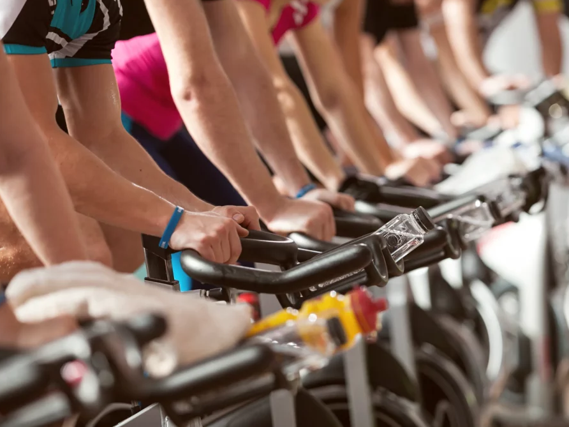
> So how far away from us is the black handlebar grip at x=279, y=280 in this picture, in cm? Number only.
168
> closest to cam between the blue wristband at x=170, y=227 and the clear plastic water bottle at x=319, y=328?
clear plastic water bottle
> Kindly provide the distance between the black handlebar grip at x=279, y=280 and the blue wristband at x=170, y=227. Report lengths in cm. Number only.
24
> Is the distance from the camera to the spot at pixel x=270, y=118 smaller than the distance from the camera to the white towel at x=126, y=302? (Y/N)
N
